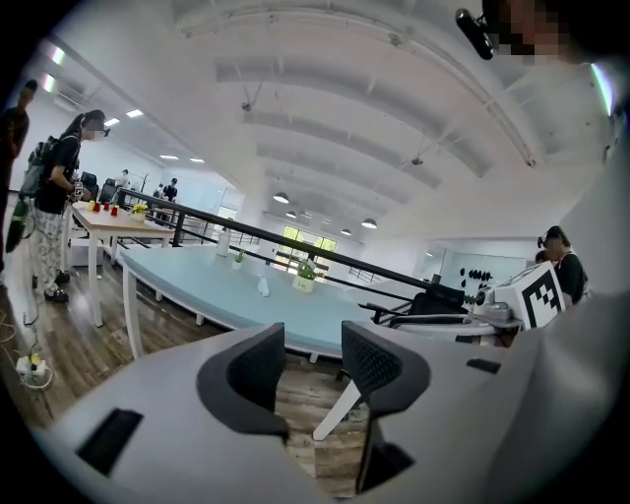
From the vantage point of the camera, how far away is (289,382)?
96.9 cm

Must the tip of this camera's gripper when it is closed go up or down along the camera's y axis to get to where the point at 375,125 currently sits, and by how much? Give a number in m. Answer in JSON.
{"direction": "up", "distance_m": 2.634}

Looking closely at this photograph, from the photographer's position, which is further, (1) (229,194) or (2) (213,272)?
(1) (229,194)

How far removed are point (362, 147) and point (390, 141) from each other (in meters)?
0.718

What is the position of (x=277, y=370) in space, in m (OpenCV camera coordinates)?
(-0.030, 0.090, 0.094)

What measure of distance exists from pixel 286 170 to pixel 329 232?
337.9 cm

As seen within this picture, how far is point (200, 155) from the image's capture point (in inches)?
95.76

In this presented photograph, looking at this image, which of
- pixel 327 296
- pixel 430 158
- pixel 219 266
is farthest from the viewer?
pixel 430 158

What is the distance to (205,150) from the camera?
2.476 metres

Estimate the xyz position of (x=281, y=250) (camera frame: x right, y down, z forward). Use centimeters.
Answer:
(-174.1, -11.9, 725.3)

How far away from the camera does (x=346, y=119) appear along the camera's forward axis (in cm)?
246.0

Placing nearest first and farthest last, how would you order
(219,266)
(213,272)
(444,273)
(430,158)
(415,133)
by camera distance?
(213,272) → (219,266) → (415,133) → (430,158) → (444,273)

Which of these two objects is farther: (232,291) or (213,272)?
(213,272)

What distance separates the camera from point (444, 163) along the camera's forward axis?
2.474 metres

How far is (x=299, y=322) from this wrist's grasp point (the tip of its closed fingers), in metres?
0.422

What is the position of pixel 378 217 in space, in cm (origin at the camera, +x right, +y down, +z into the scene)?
(255.9, -147.9, 578.6)

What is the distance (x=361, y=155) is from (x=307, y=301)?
13.211ft

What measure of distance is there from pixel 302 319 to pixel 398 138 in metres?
3.712

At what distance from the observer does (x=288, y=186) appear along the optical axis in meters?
5.535

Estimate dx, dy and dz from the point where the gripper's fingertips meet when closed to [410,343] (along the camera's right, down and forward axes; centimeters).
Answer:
(4.3, -0.4, -4.4)

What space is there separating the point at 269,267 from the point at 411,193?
488.1 cm

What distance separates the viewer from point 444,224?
11.832ft

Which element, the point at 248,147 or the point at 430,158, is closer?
the point at 430,158

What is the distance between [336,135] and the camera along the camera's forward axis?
9.889ft

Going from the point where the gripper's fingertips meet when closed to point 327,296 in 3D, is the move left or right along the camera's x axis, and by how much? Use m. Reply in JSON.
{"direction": "right", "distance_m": 0.058}

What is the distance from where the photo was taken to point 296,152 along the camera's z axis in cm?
383.1

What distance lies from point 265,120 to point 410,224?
540.7 centimetres
